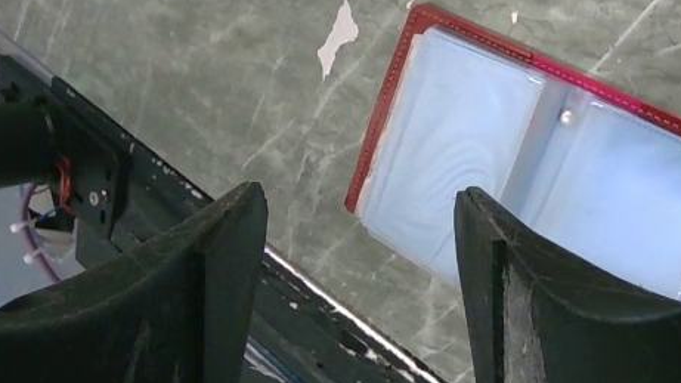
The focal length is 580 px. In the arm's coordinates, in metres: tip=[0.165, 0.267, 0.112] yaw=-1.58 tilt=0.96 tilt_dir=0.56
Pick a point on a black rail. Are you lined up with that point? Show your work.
Black rail: at (120, 188)
Where the gripper would land if it went straight down: (516, 146)
Error right in the image ≈ -0.288 m
Error up in the image ≈ -0.060 m
Image right, in the arm's axes = (cos(yaw), sin(yaw)) = (cos(-1.58), sin(-1.58)) = (-0.009, -1.000)
Image up, in the arm's axes = (-sin(yaw), cos(yaw)) = (1.000, -0.009)
Move = error right × image right + error up × image up = -0.288 × (-0.009, -1.000) + (-0.060) × (1.000, -0.009) = (-0.057, 0.289) m
New position = tip + move = (0.165, 0.267) + (-0.057, 0.289) = (0.108, 0.556) m
Distance to move = √((-0.057)² + 0.289²) = 0.295 m
Lined up (within 0.02 m)? 0.295 ≥ 0.02, so no
